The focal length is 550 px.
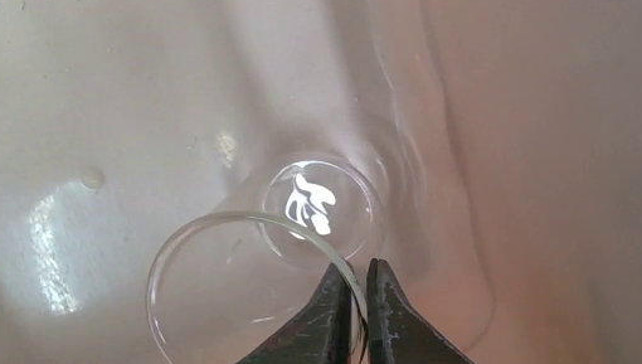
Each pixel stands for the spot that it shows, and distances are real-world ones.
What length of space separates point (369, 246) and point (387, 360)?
137mm

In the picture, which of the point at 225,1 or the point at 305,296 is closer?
the point at 225,1

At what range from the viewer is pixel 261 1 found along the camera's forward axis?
19.8 centimetres

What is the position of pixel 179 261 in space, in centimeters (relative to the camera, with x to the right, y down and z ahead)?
(-5.5, 3.1, 22.0)

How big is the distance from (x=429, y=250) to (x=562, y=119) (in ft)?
0.40

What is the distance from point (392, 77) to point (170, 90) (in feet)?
0.27

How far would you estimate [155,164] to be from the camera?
8.33 inches

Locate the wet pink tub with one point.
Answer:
[548,42]

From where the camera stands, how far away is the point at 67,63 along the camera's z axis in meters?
0.20

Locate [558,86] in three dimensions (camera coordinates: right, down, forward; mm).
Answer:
(47, -19, 104)

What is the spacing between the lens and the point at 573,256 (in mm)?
118

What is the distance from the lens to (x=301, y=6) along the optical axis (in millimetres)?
199

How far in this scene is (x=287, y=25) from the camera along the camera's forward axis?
20.0 centimetres

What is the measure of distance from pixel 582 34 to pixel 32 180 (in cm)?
19.6

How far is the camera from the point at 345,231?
0.713ft

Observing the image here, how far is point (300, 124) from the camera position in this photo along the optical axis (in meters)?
0.21

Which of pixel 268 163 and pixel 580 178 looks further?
pixel 268 163

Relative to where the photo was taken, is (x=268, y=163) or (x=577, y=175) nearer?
(x=577, y=175)

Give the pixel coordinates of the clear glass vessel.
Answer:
(316,199)
